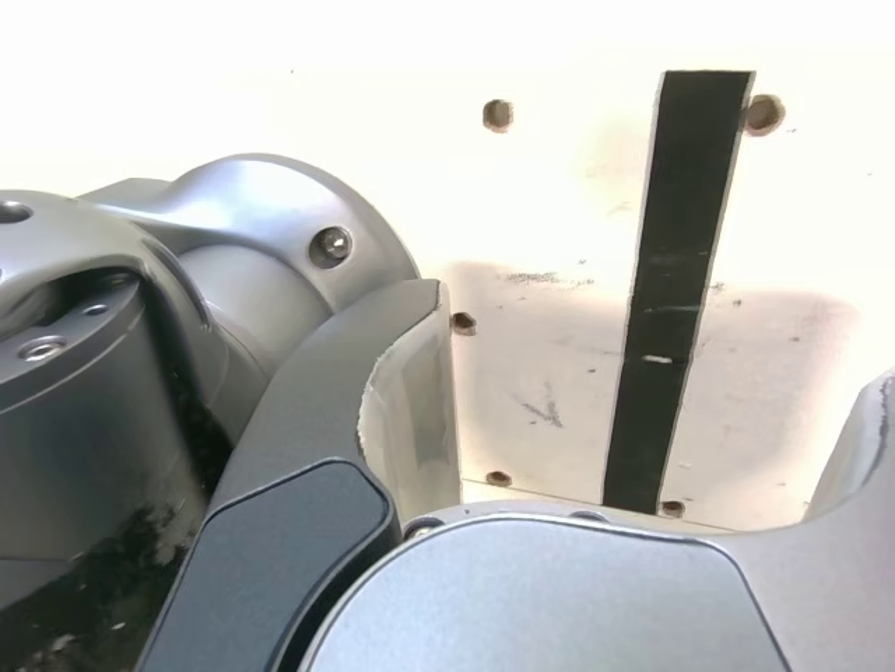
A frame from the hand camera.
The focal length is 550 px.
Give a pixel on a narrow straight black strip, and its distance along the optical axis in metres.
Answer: 674,296, 0.16 m
